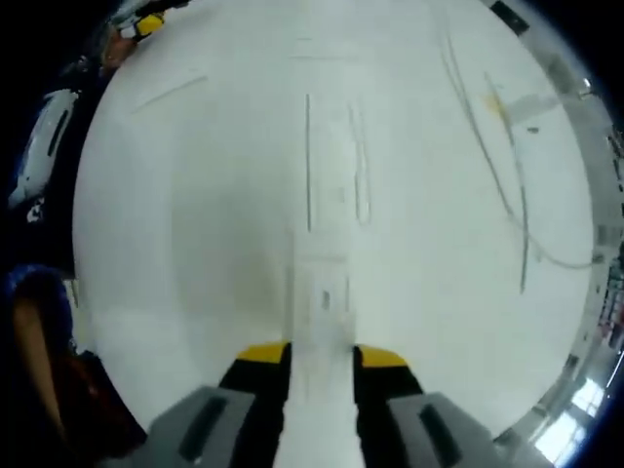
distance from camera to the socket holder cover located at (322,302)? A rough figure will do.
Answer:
13 cm.
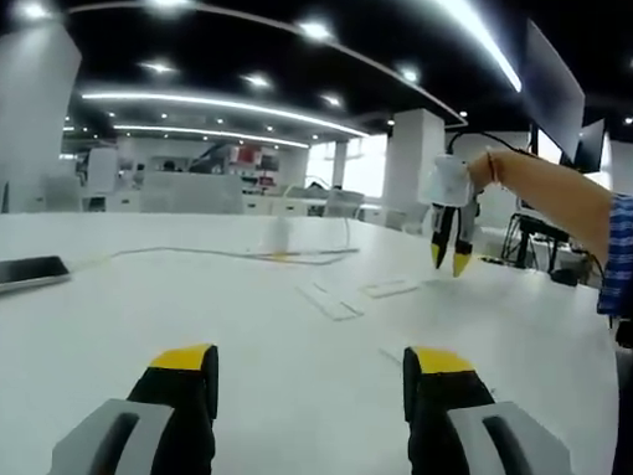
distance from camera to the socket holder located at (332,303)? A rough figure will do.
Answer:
32 cm.
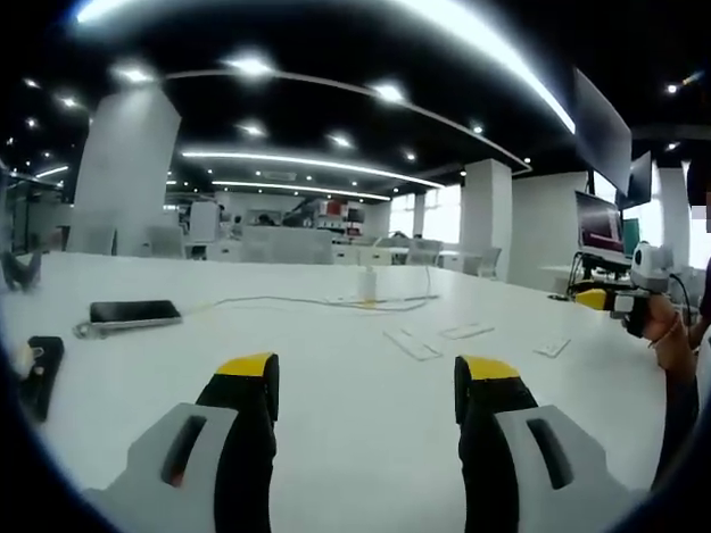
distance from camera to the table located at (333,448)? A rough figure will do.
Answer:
13 cm.
